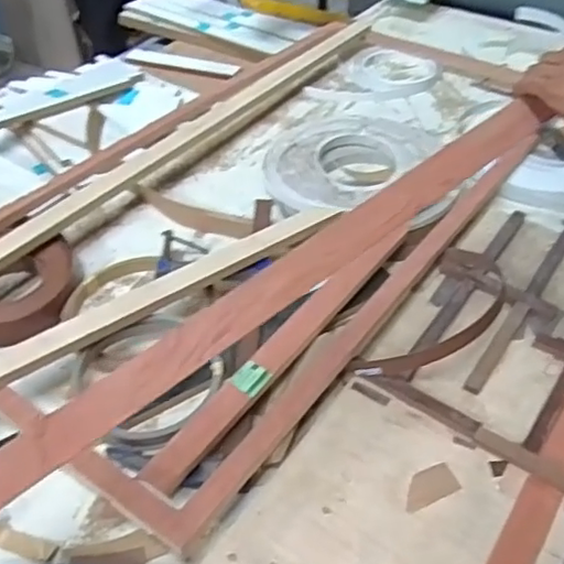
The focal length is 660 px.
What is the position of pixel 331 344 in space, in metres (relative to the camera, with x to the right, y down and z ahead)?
(0.063, 0.080, 0.846)

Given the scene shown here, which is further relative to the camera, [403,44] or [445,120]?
[403,44]

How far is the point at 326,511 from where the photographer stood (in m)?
0.71

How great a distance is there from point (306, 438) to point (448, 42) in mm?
1143

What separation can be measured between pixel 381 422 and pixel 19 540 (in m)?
0.42

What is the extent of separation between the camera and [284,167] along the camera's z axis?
1.12 meters

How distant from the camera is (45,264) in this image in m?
0.97

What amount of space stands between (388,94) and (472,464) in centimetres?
88.6

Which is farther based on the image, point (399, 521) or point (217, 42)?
point (217, 42)

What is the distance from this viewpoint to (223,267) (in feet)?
3.08

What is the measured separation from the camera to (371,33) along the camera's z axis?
1.54 meters

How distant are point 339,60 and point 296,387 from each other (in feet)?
3.06

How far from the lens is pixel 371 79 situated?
143.2 cm

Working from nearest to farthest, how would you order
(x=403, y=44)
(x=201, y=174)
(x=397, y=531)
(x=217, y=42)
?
(x=397, y=531)
(x=201, y=174)
(x=403, y=44)
(x=217, y=42)

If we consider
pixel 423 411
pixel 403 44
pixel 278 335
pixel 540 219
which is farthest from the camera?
pixel 403 44

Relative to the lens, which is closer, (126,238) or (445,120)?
(126,238)

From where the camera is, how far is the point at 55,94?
1.62m

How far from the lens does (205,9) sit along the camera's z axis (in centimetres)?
199.0

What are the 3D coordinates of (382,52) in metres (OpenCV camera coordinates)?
(0.229, -0.520, 1.500)

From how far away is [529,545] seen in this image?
0.68m

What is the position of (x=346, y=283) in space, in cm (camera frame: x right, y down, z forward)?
(8.9, 0.2, 90.6)

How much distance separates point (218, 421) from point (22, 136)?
3.468 feet

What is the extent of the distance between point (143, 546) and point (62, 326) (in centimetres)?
29.8
